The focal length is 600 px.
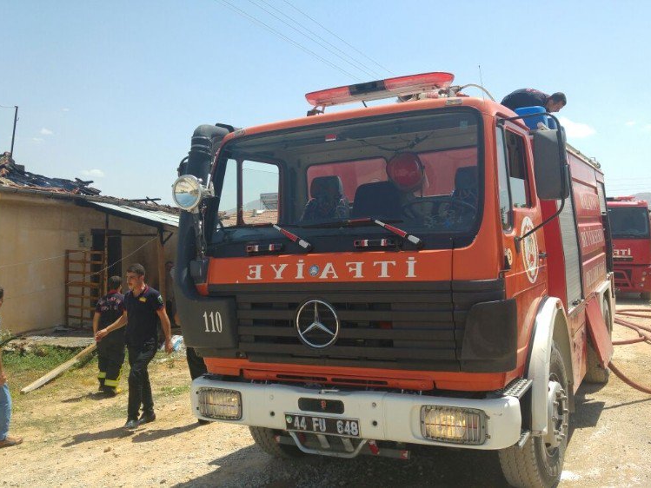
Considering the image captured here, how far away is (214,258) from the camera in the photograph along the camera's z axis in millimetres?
3852

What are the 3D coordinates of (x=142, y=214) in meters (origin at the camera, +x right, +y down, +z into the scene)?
(-4.08, -0.65, 13.46)

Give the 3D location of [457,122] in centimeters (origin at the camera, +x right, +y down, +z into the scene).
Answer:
(76, -70, 346)

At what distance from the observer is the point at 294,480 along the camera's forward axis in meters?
4.35

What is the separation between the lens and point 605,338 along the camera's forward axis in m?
5.99

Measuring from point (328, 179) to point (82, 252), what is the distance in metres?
10.6

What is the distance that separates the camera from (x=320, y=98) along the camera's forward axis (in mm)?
4492

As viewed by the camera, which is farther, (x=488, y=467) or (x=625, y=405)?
(x=625, y=405)

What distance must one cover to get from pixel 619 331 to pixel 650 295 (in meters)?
5.66

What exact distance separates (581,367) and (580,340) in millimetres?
253

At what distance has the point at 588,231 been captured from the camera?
19.2 ft

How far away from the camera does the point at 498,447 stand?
3063 mm

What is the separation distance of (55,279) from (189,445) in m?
8.81

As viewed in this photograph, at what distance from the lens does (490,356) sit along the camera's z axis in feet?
10.2

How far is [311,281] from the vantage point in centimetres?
344

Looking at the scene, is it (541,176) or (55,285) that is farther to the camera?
(55,285)

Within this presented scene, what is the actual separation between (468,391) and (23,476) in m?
3.85

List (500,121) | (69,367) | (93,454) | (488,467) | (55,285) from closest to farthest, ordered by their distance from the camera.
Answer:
(500,121)
(488,467)
(93,454)
(69,367)
(55,285)

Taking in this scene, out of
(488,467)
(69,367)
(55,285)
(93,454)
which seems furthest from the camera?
(55,285)

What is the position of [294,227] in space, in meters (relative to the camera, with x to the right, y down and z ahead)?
(-0.19, -0.10, 3.72)

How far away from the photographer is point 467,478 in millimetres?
4180

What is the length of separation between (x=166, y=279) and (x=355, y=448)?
11600 mm

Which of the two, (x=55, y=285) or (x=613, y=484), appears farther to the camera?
(x=55, y=285)
